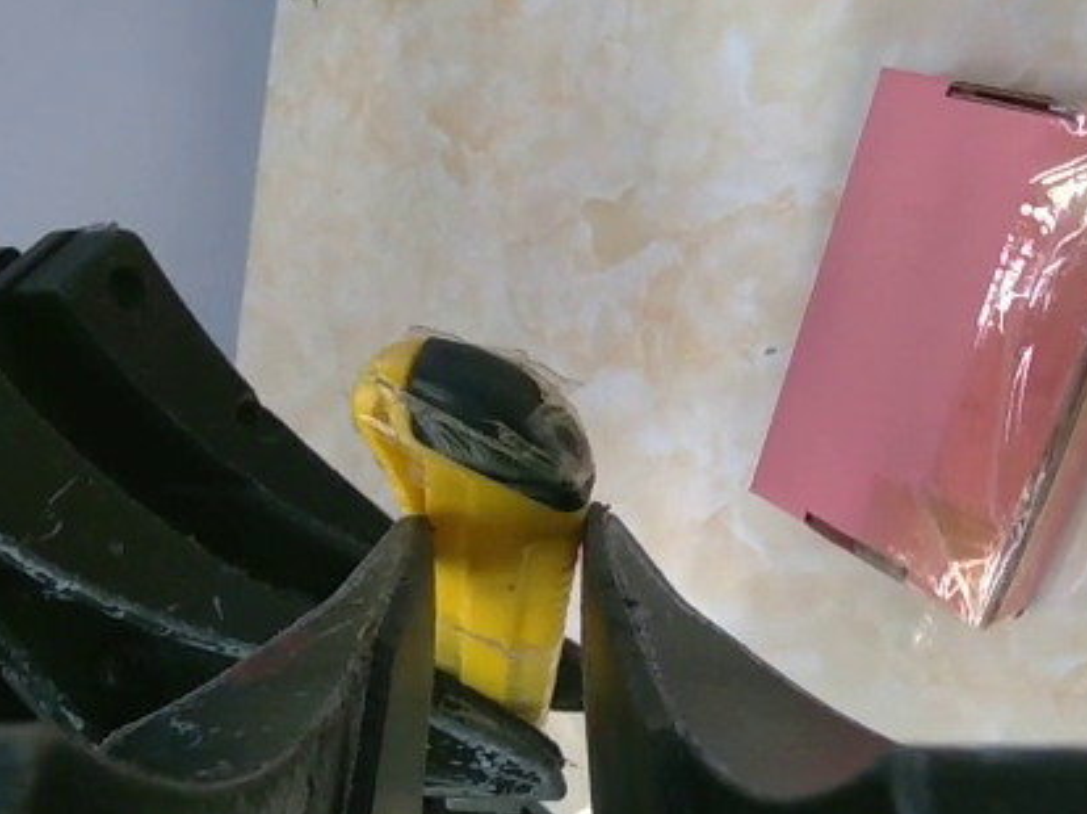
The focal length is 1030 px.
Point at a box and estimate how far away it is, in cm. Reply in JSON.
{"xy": [1014, 227], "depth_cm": 25.0}
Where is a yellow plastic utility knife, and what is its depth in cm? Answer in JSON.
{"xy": [481, 450], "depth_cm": 13.0}
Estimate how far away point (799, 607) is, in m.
0.333
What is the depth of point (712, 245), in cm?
35.8
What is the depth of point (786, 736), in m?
0.074
